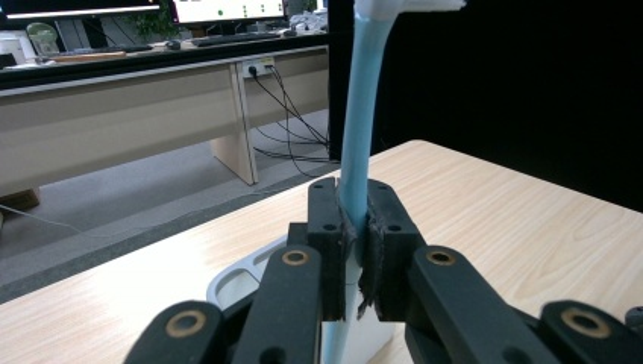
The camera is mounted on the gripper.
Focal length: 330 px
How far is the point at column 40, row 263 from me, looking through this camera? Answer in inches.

about 56.1 inches

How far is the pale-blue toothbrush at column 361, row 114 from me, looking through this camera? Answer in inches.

about 3.2 inches

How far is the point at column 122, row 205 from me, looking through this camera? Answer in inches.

about 71.3 inches

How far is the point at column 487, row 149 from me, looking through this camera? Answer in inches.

about 46.0 inches

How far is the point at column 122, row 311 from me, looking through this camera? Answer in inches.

about 13.6 inches

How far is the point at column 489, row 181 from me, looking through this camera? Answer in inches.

about 21.3 inches

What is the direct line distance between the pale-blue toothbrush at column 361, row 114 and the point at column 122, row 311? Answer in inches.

about 14.8 inches

